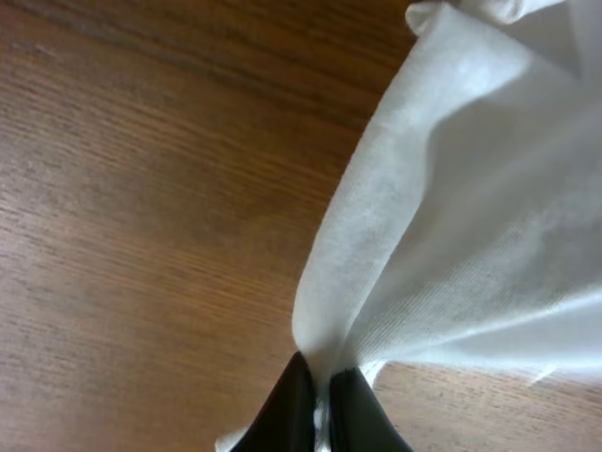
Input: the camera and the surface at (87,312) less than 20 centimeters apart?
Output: Yes.
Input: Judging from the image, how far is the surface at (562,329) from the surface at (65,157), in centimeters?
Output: Roughly 18.6 centimeters.
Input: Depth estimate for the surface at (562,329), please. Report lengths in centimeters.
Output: Roughly 15.1 centimeters.
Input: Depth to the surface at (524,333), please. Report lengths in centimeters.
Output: Roughly 15.2 centimeters.
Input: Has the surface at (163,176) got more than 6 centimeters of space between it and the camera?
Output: Yes.
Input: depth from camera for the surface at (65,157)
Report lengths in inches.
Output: Roughly 5.1 inches.
